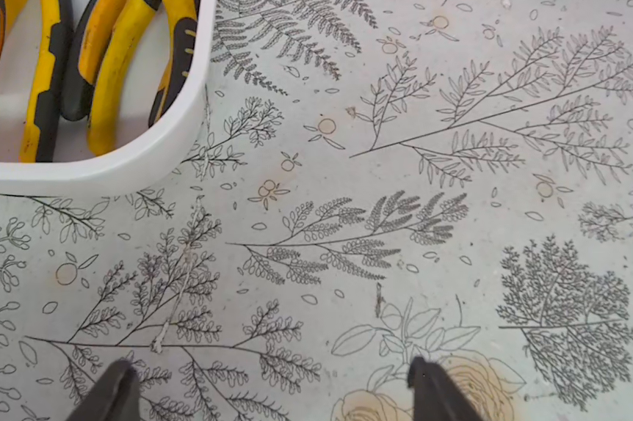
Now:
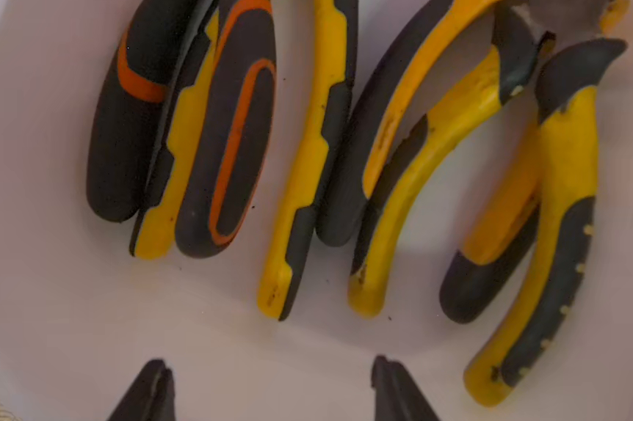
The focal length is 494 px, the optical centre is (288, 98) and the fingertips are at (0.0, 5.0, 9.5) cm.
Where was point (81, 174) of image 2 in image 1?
out of view
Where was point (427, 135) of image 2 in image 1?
[112, 34]
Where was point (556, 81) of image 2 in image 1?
out of view
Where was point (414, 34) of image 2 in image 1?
out of view
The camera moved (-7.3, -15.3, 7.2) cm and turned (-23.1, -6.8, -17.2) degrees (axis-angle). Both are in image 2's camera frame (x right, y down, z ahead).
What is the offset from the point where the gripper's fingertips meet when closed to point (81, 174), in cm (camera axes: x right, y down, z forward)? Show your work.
Same point in image 1: out of view, so can't triangulate
Depth ≈ 14.7 cm
Right of the camera ≈ -6.2 cm
Down from the camera ≈ 2.1 cm
From the fingertips = (right, down, depth) − fingertips = (-6.2, 2.1, 14.7) − (0.0, 5.0, 9.5) = (-6.2, -2.9, 5.2) cm
Is that point where the fingertips would close? no
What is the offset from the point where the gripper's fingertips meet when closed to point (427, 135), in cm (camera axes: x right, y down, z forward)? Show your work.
Same point in image 1: (112, 34)
Lens distortion: small
Corrected for the turn = (112, 34) rotated by (23.1, 6.8, 17.2) degrees = (214, -234)
Parallax in y = -234 − 135 = -369 px
Pixels from centre = -234 − 98 = -332 px
Depth = (focal length × move down − pixels from centre × move ahead) ÷ parallax = (494 × (-15.3) − (-332) × 7.2) ÷ (-369) = (-7558.2 − (-2390.4)) ÷ (-369) = -5167.8 ÷ (-369) = 14.0 cm
Right of the camera = (x − centre x) × depth ÷ focal length = (427 − 288) × 14.0 ÷ 494 = 3.9 cm
Down from the camera = (y − centre y) × depth ÷ focal length = (135 − 98) × 14.0 ÷ 494 = 1.0 cm
From the fingertips = (right, down, depth) − fingertips = (3.9, 1.0, 14.0) − (0.0, 5.0, 9.5) = (3.9, -4.0, 4.5) cm
Is that point where the fingertips would close? no
